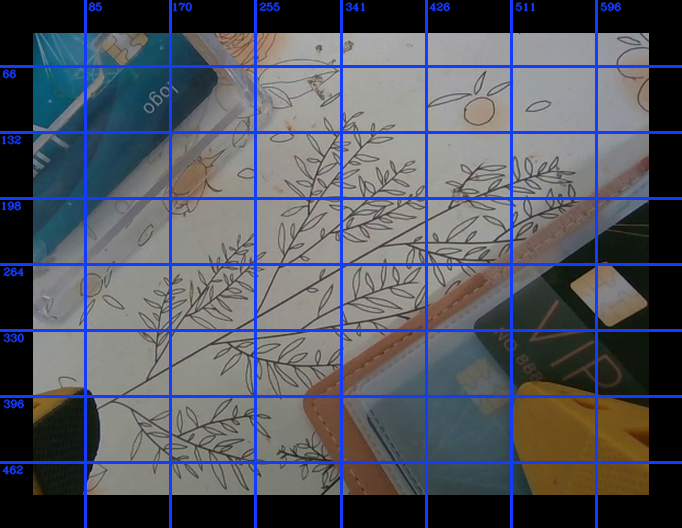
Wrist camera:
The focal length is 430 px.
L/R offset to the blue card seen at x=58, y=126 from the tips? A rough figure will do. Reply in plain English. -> The left-right offset of the blue card seen at x=58, y=126 with respect to the end effector is 7 cm to the left.
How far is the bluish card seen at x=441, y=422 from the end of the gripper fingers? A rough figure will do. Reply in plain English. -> The separation between the fingertips and the bluish card seen at x=441, y=422 measures 3 cm.
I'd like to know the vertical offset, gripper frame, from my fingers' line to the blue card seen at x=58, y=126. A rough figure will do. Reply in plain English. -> The up/down offset of the blue card seen at x=58, y=126 from the tool axis, in the gripper's own frame, is 5 cm up.
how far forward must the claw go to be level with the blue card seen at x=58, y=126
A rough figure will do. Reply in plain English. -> Along the gripper's pointing direction, the blue card seen at x=58, y=126 lies ahead of the fingertips by 5 cm.
